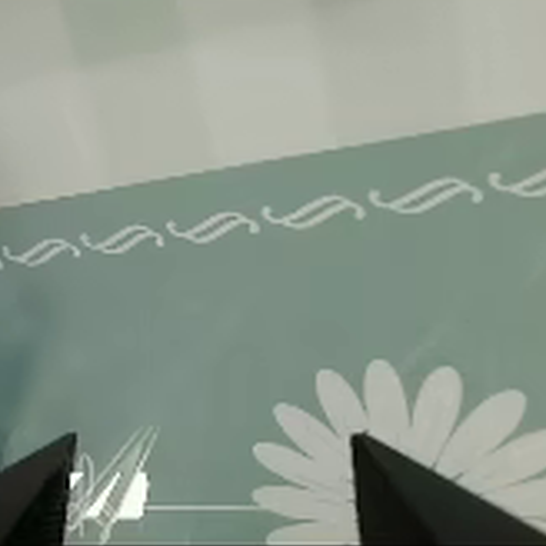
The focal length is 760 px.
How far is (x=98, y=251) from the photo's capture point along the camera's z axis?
277mm

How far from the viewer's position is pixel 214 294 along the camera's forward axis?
27.0cm

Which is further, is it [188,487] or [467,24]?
[188,487]

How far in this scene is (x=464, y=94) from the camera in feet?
0.745

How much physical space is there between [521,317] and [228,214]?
0.324ft

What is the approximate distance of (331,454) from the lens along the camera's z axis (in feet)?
0.912

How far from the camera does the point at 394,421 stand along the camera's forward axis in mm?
266

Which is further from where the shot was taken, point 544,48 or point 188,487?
point 188,487

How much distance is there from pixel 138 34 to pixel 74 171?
0.054m

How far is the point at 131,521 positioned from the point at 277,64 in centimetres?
19.8

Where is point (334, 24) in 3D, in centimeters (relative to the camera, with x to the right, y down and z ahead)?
(1.8, -7.2, 22.9)

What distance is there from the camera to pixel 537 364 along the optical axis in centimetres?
24.7

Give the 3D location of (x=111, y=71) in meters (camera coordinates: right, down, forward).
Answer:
(-0.053, -0.066, 0.251)

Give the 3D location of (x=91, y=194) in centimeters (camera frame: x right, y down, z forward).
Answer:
(-6.5, -2.8, 26.9)

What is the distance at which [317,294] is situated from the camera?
0.849 feet

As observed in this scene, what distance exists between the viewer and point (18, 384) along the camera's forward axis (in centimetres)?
30.8

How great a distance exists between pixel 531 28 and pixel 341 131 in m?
0.058

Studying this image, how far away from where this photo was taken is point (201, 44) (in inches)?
9.47

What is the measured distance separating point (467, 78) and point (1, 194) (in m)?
0.167

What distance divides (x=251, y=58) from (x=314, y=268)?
2.75 inches
